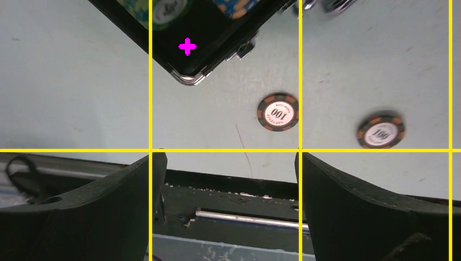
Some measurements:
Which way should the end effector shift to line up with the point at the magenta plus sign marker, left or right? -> I'm going with left.
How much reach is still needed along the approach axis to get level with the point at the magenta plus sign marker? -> 0.066 m along the approach axis.
